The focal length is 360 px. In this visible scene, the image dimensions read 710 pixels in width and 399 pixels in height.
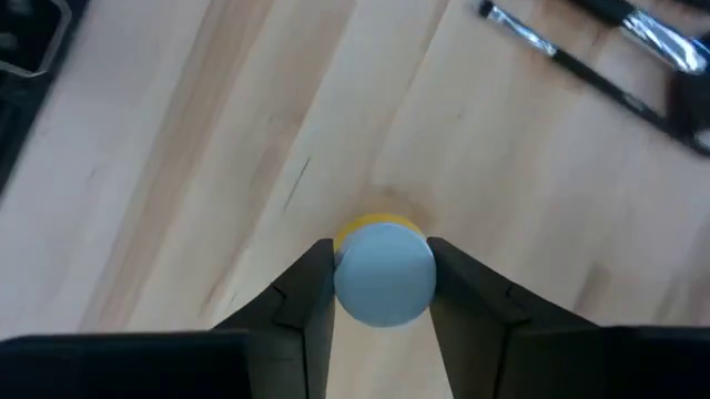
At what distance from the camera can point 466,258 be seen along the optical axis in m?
0.090

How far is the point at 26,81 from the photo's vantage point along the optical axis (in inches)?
7.83

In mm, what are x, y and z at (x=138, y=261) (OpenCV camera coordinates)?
(-121, 35, 204)

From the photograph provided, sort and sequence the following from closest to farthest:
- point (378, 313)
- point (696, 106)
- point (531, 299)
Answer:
point (531, 299) < point (378, 313) < point (696, 106)

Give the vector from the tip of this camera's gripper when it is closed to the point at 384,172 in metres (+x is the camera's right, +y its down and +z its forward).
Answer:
(0.008, -0.033, 0.091)

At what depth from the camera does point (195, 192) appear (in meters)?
0.203

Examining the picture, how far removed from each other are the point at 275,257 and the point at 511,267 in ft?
0.428

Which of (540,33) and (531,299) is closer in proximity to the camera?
(531,299)

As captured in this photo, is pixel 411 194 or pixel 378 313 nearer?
pixel 378 313

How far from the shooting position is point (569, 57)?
19.5 cm

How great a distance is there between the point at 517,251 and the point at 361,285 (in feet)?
0.456

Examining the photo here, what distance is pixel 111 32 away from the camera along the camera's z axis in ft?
0.669

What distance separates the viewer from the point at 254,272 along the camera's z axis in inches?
7.95

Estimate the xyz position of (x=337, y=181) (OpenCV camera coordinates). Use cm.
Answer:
(-0.8, -1.0, 20.1)

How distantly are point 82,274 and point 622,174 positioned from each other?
1.008 feet

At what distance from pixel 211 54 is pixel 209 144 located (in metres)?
0.051

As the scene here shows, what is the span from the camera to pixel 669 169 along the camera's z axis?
196 millimetres

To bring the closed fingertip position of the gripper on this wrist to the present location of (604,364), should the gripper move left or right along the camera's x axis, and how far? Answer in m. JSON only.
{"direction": "right", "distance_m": 0.017}

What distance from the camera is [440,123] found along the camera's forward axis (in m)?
0.199

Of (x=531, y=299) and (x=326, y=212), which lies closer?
(x=531, y=299)

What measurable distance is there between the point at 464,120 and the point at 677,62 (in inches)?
4.50

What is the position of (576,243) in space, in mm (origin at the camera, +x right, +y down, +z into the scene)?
(123, 25, 197)

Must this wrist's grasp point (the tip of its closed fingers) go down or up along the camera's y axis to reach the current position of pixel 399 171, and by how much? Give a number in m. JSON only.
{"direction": "up", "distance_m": 0.034}

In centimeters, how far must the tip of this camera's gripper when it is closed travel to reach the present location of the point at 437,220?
9.7

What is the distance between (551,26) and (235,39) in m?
0.176

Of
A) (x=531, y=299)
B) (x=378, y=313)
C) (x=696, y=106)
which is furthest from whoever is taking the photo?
(x=696, y=106)

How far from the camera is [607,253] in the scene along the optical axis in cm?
19.6
